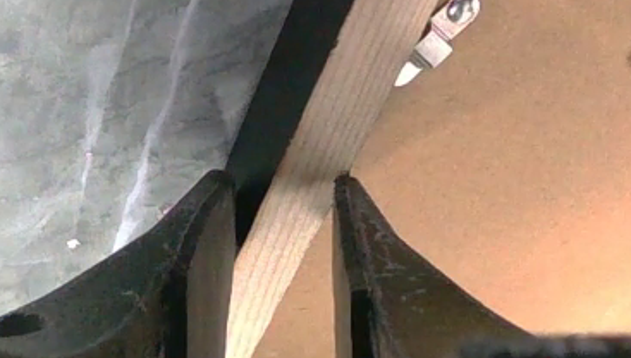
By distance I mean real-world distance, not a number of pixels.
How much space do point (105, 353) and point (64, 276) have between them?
11.1cm

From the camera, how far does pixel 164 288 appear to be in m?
0.09

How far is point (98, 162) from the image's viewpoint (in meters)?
0.15

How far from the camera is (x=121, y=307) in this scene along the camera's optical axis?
0.272 feet

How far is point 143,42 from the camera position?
0.13m

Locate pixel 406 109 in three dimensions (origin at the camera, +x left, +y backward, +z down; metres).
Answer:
(-0.019, -0.151, -0.014)

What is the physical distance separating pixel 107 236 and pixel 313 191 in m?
0.05

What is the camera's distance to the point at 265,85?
144 mm

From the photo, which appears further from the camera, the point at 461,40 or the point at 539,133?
the point at 539,133

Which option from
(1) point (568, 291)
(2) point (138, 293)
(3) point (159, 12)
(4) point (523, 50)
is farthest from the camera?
(1) point (568, 291)

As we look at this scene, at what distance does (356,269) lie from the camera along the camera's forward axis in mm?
95

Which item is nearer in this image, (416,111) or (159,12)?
(159,12)

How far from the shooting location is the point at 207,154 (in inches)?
6.15

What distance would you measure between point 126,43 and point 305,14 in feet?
0.11

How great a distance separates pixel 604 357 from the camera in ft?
0.11

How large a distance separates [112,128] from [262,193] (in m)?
0.03

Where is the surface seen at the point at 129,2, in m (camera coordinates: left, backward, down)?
(0.032, -0.126, -0.031)

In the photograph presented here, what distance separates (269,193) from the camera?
5.49 inches

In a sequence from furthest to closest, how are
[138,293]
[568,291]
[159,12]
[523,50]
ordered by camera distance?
[568,291] → [523,50] → [159,12] → [138,293]

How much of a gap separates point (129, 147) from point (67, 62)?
24 mm

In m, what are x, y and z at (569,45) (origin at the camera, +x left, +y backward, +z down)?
(-0.053, -0.152, -0.028)

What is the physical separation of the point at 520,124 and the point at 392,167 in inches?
1.20
